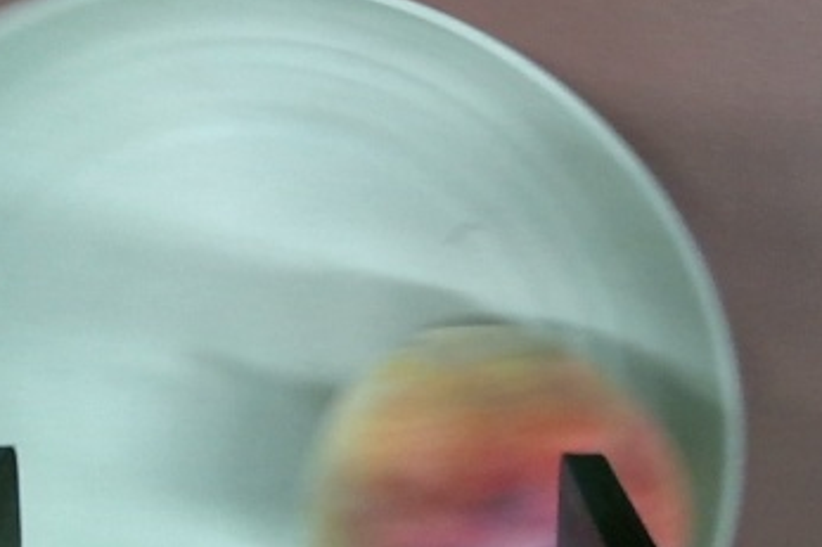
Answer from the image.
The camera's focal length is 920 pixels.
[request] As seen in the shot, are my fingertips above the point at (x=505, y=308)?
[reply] No.
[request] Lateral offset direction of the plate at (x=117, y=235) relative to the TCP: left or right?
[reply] Left.
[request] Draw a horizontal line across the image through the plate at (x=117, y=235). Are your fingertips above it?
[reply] No.
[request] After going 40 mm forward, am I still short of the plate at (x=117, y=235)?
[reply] Yes.
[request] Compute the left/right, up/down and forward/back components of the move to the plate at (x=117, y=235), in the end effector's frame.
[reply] 47 mm left, 29 mm up, 63 mm forward.
